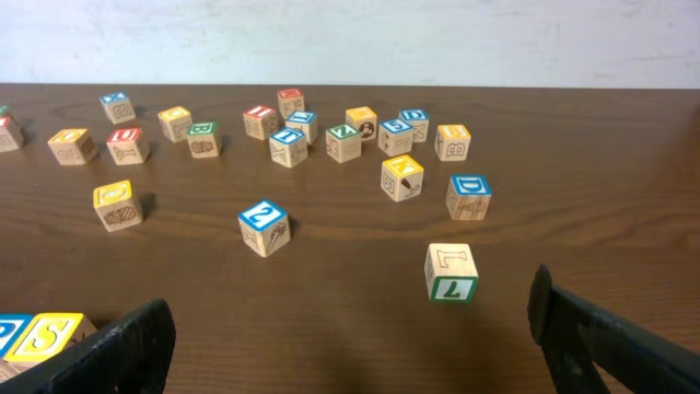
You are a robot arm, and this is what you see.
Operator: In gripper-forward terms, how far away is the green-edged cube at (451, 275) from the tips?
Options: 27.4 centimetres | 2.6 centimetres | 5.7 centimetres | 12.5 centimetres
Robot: 12.5 centimetres
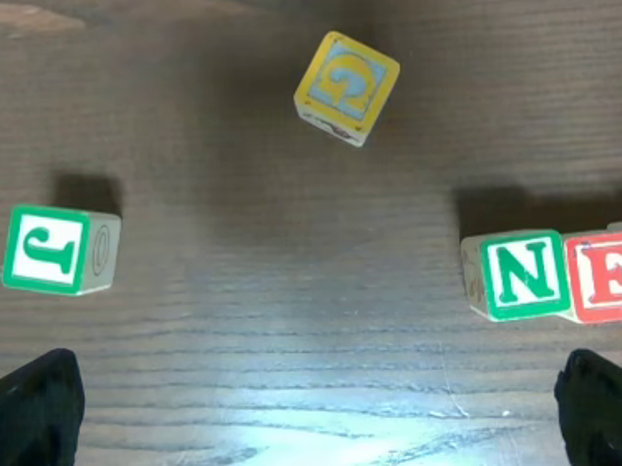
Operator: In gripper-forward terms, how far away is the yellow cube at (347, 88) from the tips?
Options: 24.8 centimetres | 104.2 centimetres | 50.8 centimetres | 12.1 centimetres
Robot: 12.1 centimetres
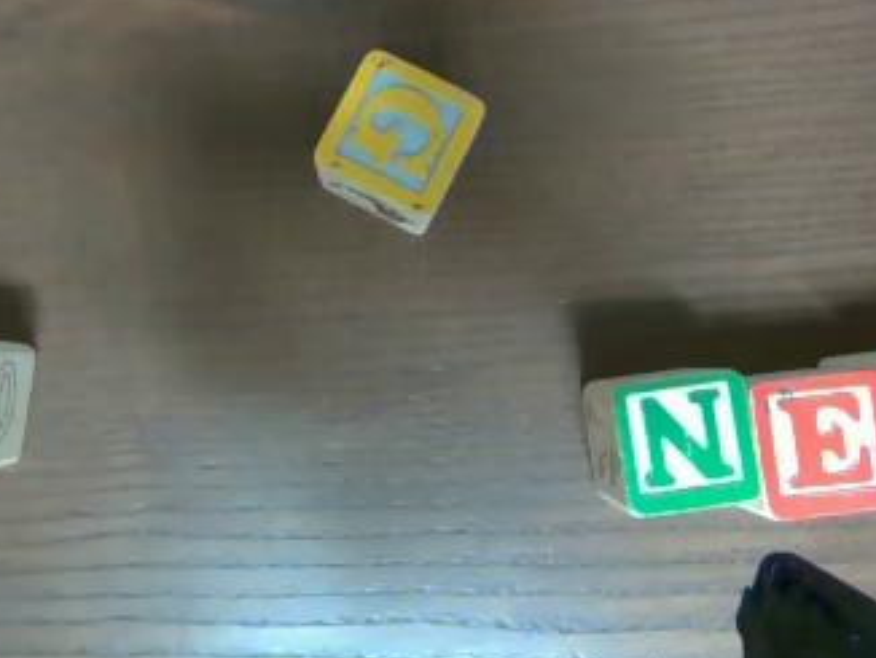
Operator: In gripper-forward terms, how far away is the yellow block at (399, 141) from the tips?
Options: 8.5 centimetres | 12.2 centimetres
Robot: 12.2 centimetres
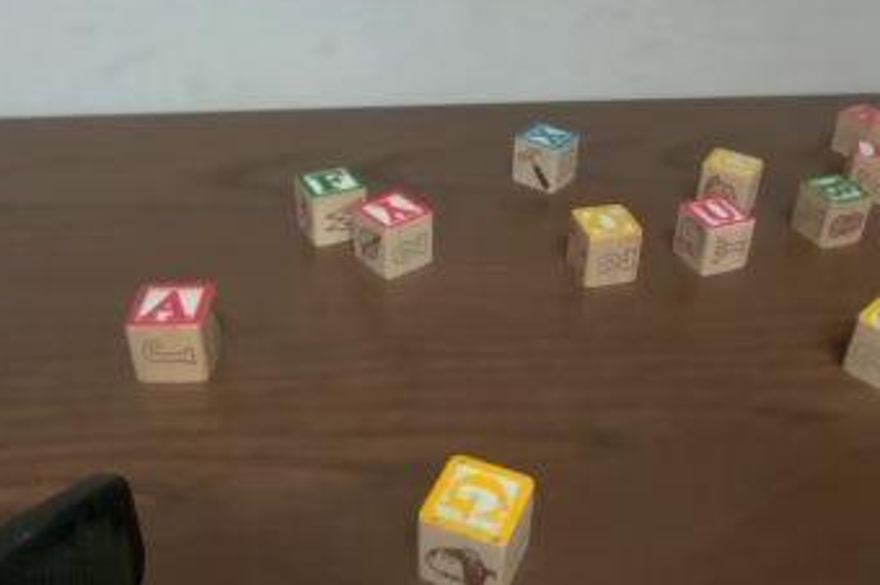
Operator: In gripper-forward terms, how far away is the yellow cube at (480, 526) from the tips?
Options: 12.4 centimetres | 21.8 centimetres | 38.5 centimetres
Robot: 12.4 centimetres
